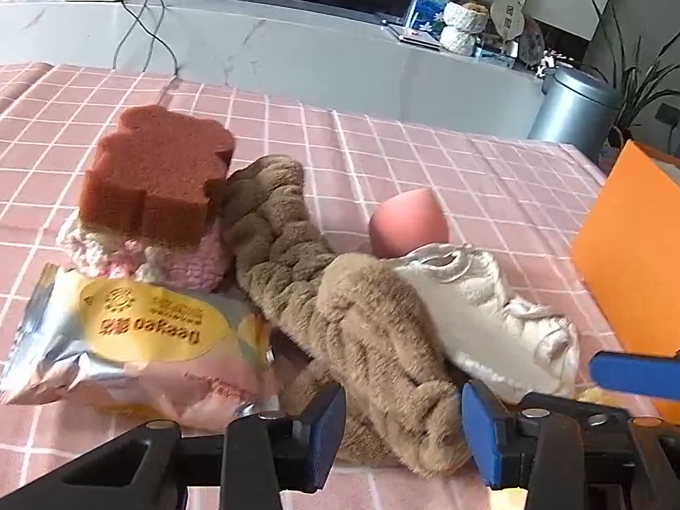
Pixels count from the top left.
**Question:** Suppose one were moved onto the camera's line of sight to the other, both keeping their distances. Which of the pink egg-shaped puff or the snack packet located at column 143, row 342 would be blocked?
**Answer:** the pink egg-shaped puff

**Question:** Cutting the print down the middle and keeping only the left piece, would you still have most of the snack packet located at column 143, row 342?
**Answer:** yes

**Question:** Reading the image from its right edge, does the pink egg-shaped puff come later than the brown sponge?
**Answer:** no

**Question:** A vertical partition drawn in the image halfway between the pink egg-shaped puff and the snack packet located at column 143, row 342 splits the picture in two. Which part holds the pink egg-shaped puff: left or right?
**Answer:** right

